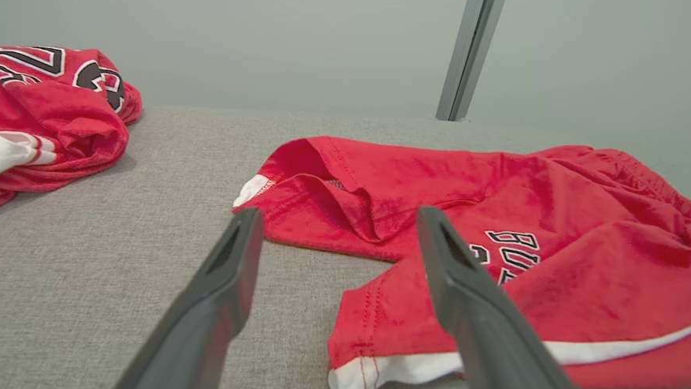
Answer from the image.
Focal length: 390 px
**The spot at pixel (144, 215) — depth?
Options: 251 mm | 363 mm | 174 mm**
251 mm

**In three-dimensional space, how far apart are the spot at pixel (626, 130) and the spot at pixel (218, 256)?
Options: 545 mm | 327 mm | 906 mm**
906 mm

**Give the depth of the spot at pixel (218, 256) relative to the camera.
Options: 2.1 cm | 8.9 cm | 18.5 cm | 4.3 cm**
8.9 cm

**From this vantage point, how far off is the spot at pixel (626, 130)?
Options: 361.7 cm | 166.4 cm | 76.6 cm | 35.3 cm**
76.6 cm

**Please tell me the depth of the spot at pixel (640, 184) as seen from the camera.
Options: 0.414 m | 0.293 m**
0.293 m

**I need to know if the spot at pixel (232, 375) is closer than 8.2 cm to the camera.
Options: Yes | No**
No

